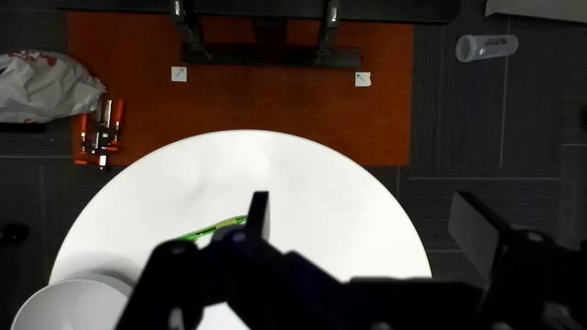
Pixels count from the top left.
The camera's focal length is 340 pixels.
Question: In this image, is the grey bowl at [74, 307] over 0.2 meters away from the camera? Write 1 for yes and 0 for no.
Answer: 1

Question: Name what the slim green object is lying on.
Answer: The round white table

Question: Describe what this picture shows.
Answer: A black gripper reaches over a round white table with a green object and a white bowl on it, beside a reddish-brown wooden surface and a dark carpeted floor.

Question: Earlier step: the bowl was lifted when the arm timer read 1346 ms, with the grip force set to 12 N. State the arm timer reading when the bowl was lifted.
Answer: The arm timer read 1346 ms when the bowl was lifted.

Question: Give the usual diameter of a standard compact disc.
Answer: 12 cm

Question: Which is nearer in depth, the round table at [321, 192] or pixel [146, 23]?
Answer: round table at [321, 192]

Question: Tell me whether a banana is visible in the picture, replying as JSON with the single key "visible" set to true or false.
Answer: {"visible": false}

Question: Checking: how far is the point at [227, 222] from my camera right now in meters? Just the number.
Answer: 0.511

